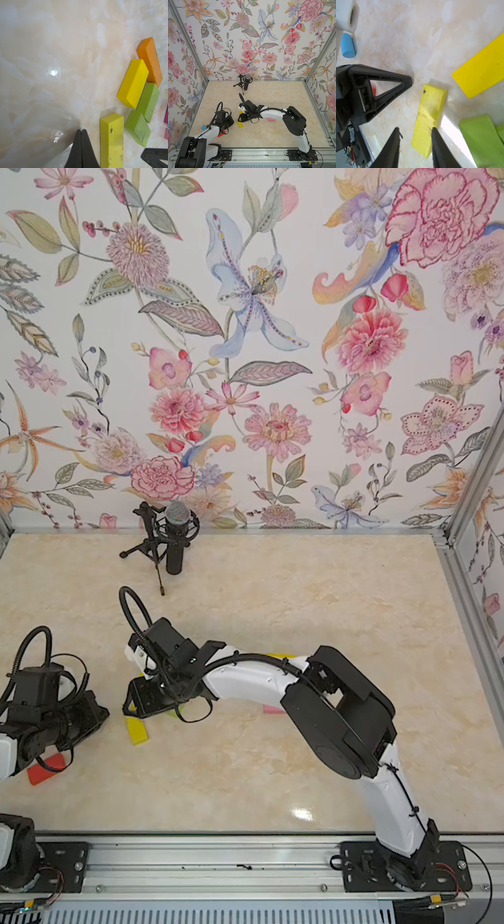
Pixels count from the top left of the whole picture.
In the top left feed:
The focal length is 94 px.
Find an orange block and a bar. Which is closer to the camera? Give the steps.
Orange block: at (150, 61), depth ≈ 14.5 cm
Bar: at (112, 139), depth ≈ 10.4 cm
Comparison: 10.4 < 14.5
Closer to the camera: bar
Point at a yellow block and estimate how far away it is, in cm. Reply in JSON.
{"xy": [132, 83], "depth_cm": 12.0}
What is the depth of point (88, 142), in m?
0.08
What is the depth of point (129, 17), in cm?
13.0
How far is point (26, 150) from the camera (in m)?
0.07
